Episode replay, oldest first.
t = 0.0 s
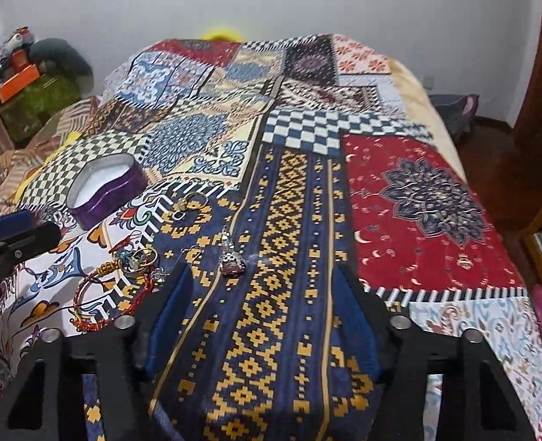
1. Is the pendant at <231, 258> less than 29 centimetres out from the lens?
Yep.
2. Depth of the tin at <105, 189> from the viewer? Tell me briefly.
I'd estimate 24.6 centimetres.
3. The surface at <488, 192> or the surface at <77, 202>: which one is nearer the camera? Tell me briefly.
The surface at <77, 202> is nearer the lens.
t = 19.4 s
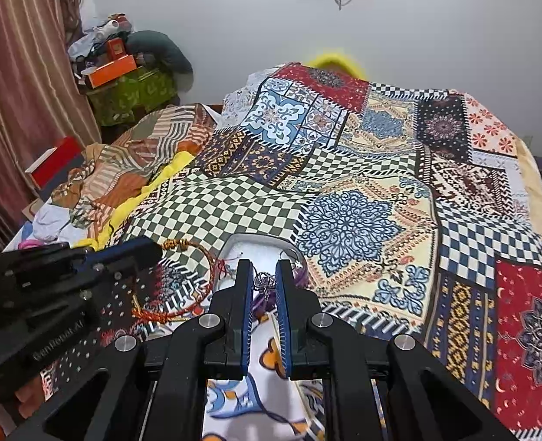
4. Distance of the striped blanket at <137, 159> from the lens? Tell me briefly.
The striped blanket at <137, 159> sits about 88.4 centimetres away.
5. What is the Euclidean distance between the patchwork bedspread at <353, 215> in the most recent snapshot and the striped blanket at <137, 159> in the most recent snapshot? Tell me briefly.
84.6 centimetres
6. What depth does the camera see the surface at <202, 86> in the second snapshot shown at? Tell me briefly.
Depth: 155.2 centimetres.
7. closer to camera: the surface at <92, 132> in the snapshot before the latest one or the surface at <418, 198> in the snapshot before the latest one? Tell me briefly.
Should be the surface at <418, 198> in the snapshot before the latest one.
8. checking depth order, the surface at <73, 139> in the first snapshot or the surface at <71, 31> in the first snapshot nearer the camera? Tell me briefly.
The surface at <73, 139> in the first snapshot is in front.
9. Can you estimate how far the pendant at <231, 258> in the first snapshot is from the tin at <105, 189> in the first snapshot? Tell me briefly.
18.3 centimetres or so.
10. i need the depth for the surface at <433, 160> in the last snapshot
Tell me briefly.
That's 39.8 centimetres.
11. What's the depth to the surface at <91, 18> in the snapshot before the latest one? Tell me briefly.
Roughly 96.5 centimetres from the viewpoint.
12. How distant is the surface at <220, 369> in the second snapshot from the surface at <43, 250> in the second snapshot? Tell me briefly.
The distance is about 16.5 centimetres.
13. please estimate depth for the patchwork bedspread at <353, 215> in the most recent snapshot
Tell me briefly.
The depth is 32.5 centimetres.
